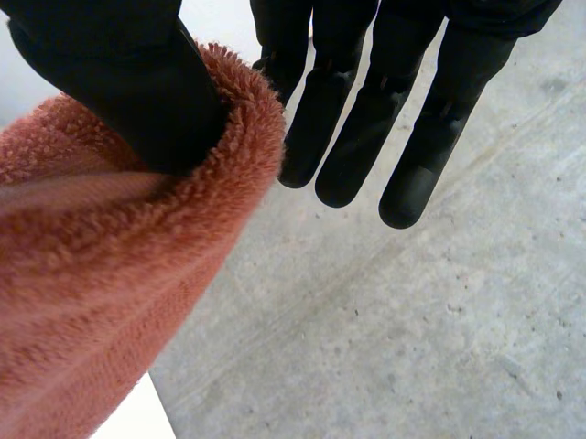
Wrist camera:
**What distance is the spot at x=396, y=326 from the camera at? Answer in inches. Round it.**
26 inches

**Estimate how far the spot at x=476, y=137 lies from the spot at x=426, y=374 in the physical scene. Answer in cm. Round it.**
49 centimeters

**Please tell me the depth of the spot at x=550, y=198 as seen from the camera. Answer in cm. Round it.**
67 centimeters

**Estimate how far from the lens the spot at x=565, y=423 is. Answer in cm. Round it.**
55 centimeters

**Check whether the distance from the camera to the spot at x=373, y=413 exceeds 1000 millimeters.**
no

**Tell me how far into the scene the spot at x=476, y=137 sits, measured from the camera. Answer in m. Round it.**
0.76 meters

